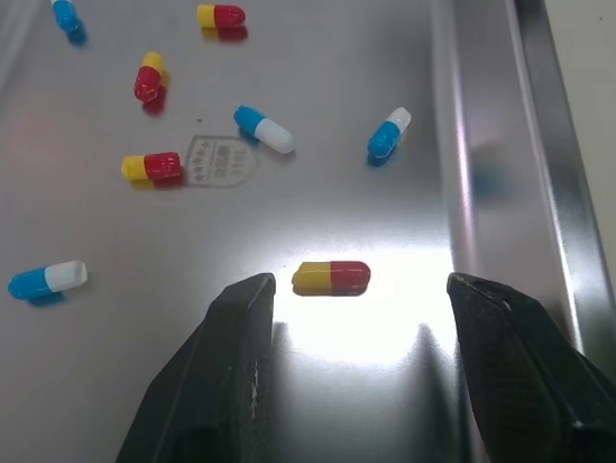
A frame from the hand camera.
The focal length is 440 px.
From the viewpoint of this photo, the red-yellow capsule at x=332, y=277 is 11.8 centimetres away.
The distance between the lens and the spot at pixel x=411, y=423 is 10.6 centimetres.
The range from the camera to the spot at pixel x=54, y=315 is 12.3 centimetres.
